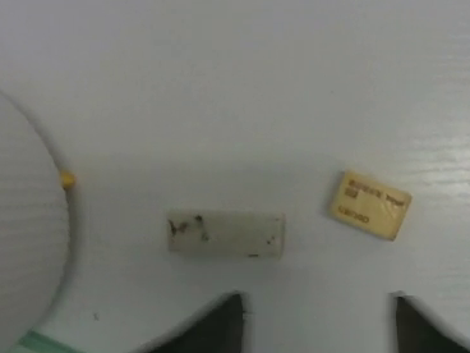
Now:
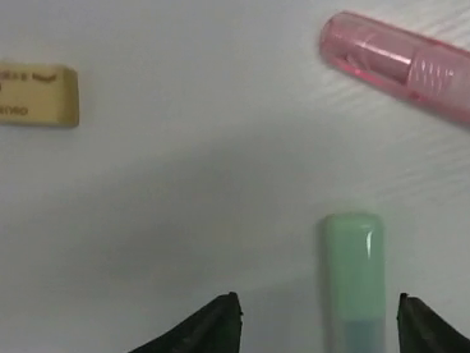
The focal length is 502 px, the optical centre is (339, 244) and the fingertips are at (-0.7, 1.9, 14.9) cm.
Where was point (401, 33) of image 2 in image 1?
out of view
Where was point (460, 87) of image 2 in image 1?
out of view
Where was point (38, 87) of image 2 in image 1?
[387, 206]
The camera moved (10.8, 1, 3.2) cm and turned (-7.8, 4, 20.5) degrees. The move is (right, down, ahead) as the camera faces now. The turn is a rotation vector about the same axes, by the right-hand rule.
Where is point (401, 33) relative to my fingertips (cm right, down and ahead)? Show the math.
Match in image 1: out of view, so can't triangulate
Depth by eye: about 19.6 cm
Right of the camera = (x - centre x) * depth / focal length = (401 - 339) * 19.6 / 502 = 2.4 cm
Down from the camera = (y - centre y) * depth / focal length = (33 - 244) * 19.6 / 502 = -8.2 cm
From the fingertips = (right, down, depth) - fingertips = (2.4, -8.2, 19.6) - (-0.7, 1.9, 14.9) = (3.1, -10.1, 4.7) cm
If I closed now, would that point be between the fingertips? no
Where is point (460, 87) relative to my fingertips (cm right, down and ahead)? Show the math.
Match in image 1: out of view, so can't triangulate
Depth by eye: about 19.7 cm
Right of the camera = (x - centre x) * depth / focal length = (460 - 339) * 19.7 / 502 = 4.7 cm
Down from the camera = (y - centre y) * depth / focal length = (87 - 244) * 19.7 / 502 = -6.2 cm
From the fingertips = (right, down, depth) - fingertips = (4.7, -6.2, 19.7) - (-0.7, 1.9, 14.9) = (5.4, -8.1, 4.8) cm
If I closed now, would that point be between the fingertips? no
